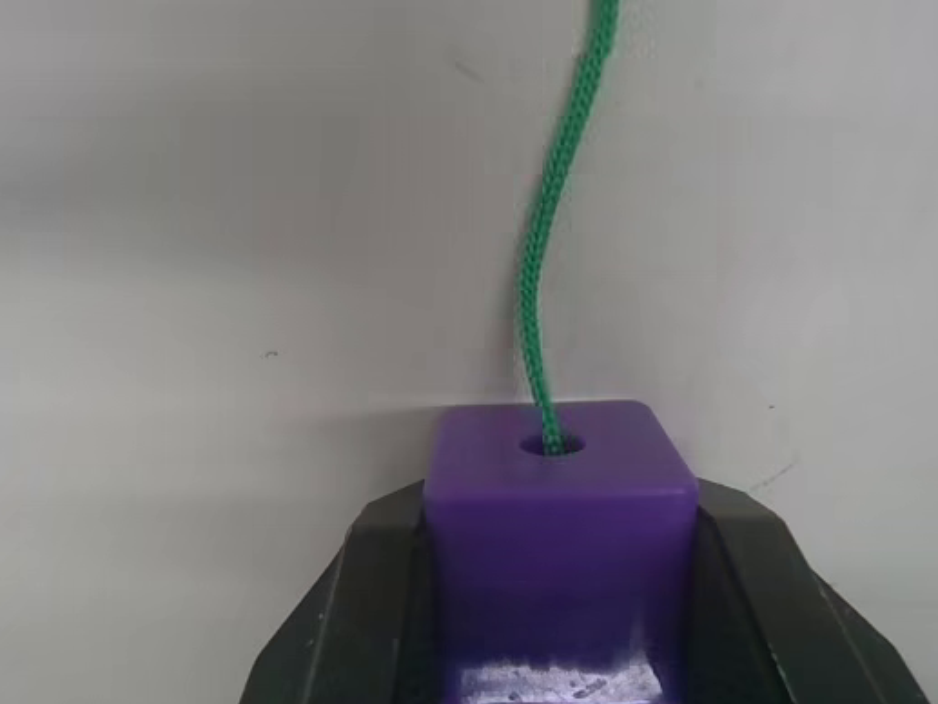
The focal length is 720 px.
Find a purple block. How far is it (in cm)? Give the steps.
Pixel: (563, 552)
Edges: (437, 559), (689, 555)
Span in the image = sqrt((689 - 437)^2 + (559 - 555)^2) = 252 px
Real span ≈ 2.7 cm
Depth = focal length * real span / span in the image = 720 * 2.7 / 252 = 7.7 cm
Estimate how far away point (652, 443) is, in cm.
8.3
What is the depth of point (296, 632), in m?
0.067
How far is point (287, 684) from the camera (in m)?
0.063
